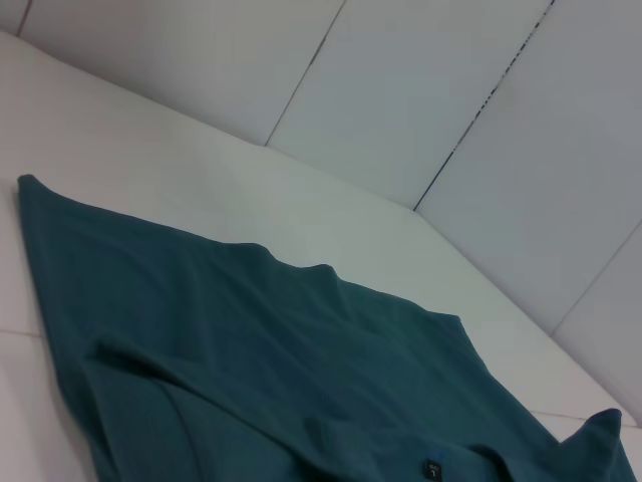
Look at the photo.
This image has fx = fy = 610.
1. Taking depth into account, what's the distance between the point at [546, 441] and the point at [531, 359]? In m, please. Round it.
0.26
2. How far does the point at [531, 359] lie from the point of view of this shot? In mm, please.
828
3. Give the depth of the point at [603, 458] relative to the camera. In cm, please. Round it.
52
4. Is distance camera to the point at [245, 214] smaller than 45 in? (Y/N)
Y.
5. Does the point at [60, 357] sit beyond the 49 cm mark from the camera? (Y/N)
N.
